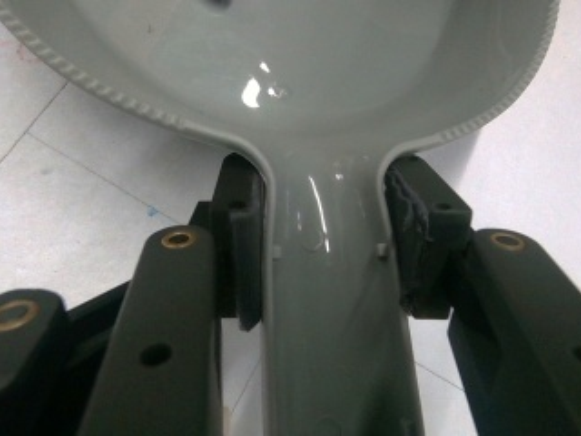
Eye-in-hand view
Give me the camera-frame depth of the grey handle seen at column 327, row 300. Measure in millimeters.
86 millimeters
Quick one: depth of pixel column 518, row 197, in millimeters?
148 millimeters
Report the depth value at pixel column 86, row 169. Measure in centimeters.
11.6 centimeters
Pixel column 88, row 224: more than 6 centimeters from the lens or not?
Yes
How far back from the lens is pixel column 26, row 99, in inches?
4.6 inches
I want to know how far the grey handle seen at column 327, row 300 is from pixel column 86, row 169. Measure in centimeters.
8.2 centimeters
